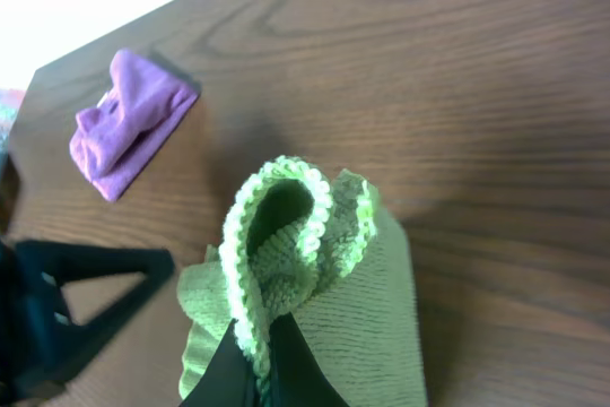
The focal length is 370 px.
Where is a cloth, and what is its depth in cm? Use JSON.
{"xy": [127, 126], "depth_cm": 35.3}
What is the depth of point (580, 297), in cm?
16.4
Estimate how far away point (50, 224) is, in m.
0.484
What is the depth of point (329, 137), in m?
0.271
